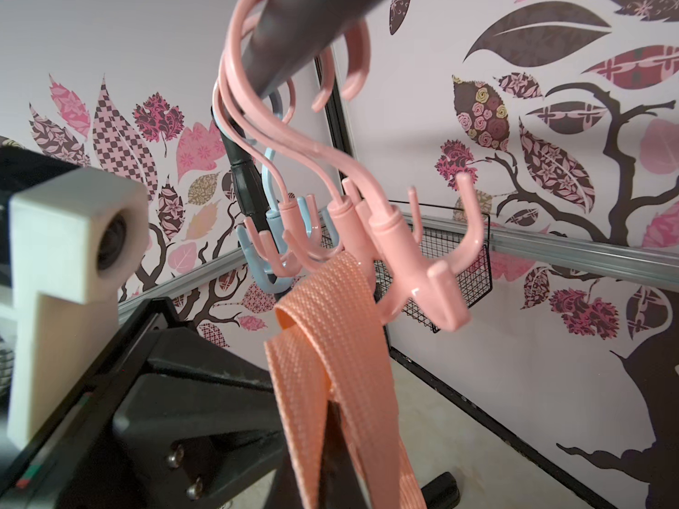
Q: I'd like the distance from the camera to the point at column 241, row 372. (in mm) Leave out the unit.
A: 128
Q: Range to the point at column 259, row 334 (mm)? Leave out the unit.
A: 765
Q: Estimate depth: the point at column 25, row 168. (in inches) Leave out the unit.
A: 3.3
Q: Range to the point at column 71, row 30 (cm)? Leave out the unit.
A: 46.4
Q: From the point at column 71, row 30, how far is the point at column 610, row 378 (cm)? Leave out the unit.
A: 100.1
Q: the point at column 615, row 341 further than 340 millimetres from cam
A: yes
